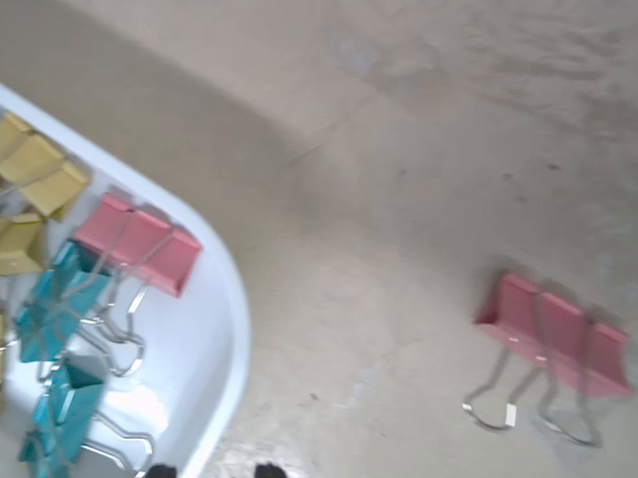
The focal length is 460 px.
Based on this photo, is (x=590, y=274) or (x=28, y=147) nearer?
(x=28, y=147)

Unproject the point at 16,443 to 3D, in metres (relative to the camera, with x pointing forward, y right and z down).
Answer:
(0.199, -0.147, 0.094)

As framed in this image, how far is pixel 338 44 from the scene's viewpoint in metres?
0.211

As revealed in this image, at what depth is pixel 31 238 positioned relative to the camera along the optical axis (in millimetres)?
191

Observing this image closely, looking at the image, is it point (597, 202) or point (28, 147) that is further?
point (597, 202)

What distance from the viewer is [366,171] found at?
0.701 feet

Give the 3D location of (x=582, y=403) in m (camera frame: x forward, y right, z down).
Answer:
(0.222, 0.104, 0.064)

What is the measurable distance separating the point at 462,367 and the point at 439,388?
1.3 centimetres

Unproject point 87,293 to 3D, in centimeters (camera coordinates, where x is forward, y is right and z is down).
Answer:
(19.7, -10.8, 2.4)

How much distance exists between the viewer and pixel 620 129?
8.65 inches

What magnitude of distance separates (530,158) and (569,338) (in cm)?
6.9

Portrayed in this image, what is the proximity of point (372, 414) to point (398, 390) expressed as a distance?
0.61 inches

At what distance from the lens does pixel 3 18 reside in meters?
0.201

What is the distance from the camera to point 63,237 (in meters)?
0.205

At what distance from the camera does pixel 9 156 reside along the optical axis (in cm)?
18.6

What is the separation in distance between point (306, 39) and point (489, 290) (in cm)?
12.9

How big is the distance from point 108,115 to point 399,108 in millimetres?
134

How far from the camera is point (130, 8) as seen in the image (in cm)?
20.5

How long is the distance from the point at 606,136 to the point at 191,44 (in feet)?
0.587

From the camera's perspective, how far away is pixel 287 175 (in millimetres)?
211
